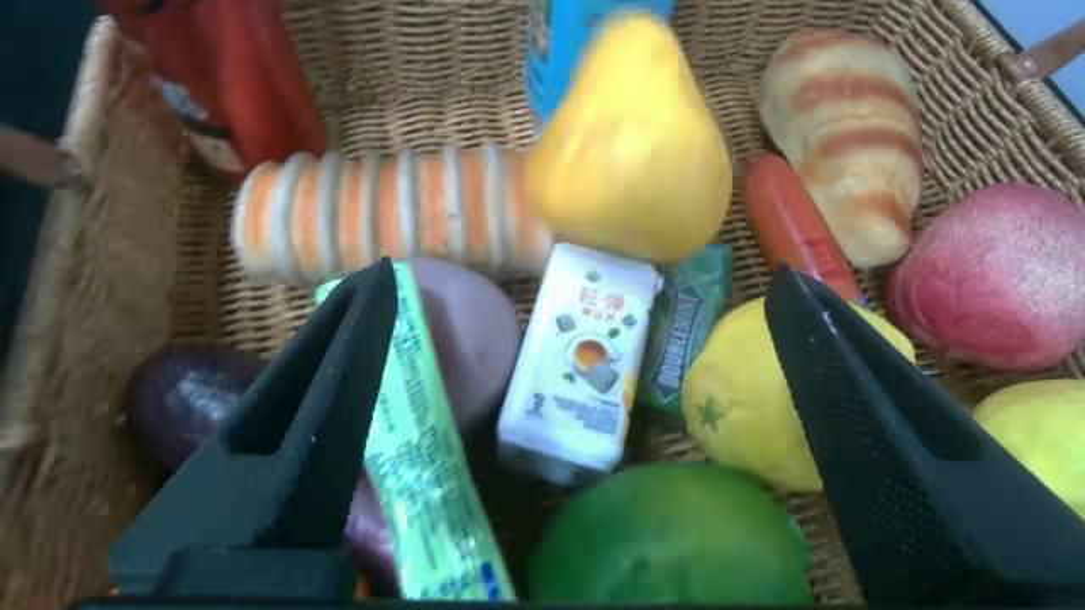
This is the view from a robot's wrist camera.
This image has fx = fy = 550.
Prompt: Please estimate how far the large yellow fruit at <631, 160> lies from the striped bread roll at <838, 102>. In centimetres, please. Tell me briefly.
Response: Straight-line distance, the large yellow fruit at <631, 160> to the striped bread roll at <838, 102>: 13.3 cm.

